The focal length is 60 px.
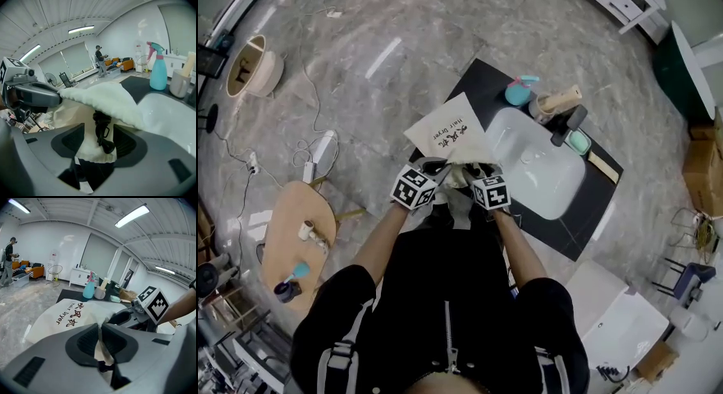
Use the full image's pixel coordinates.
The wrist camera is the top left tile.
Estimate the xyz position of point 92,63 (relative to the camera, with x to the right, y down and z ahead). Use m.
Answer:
(-0.414, -2.560, 3.876)

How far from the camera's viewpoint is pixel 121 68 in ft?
7.78

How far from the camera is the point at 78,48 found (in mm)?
3057

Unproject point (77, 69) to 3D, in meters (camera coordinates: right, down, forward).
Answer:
(-1.462, -2.016, 3.660)

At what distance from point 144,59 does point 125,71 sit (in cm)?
105.2

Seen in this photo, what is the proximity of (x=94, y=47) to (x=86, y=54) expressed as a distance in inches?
29.71

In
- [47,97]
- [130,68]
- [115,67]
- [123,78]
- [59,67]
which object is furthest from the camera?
[59,67]

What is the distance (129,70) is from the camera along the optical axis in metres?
2.48

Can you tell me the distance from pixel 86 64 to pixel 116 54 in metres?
2.19

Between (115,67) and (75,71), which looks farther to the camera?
(75,71)

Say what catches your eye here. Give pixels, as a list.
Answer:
- cup (180, 83)

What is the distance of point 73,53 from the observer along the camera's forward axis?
10.041 feet

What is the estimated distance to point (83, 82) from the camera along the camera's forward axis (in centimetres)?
337.7

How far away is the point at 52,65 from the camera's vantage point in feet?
9.41

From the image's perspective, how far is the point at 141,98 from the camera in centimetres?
20.0

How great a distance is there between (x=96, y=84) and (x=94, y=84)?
0.08 m

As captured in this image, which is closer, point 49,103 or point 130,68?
point 49,103

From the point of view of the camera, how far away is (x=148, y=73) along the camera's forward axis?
1746 millimetres
